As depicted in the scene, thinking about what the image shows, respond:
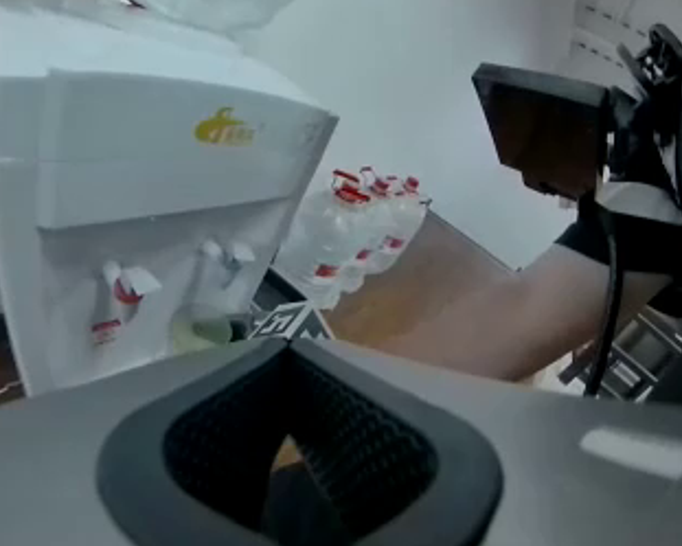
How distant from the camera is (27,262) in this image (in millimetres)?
146

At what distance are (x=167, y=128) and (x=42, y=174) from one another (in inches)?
2.89

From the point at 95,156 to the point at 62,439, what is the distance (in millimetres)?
145

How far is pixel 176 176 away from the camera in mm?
187

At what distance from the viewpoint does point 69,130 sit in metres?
0.115

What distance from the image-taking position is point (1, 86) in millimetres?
78

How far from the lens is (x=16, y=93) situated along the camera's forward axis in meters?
0.085

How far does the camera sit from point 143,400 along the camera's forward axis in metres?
0.072

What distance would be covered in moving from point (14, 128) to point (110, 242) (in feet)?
0.346

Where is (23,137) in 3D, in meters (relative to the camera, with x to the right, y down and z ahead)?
(-0.144, -0.053, 0.100)

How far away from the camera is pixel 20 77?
82 mm

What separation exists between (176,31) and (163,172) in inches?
4.89

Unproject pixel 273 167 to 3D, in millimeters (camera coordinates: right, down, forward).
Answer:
(-55, -85, 258)

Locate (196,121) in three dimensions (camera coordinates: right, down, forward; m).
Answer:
(-0.086, -0.088, 0.170)

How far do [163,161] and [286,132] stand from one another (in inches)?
4.11

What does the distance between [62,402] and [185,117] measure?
0.523ft

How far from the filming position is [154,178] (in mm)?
175

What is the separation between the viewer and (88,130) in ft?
0.403
